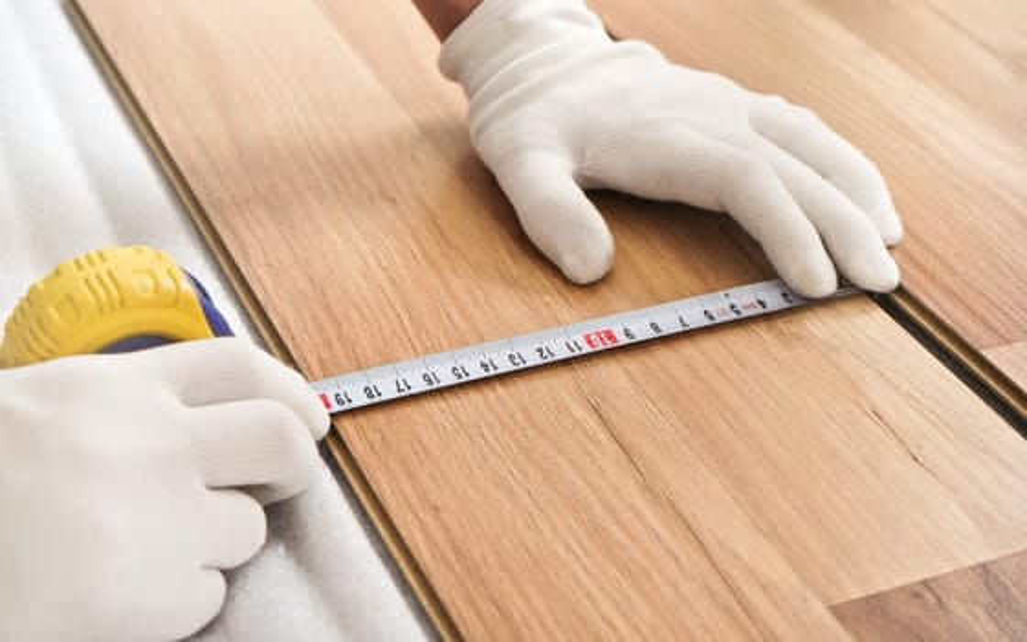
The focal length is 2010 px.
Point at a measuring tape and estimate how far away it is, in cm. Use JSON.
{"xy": [552, 345], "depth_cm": 68.5}
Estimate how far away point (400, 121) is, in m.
0.802
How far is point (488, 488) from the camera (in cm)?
63.1
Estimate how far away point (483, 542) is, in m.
0.615
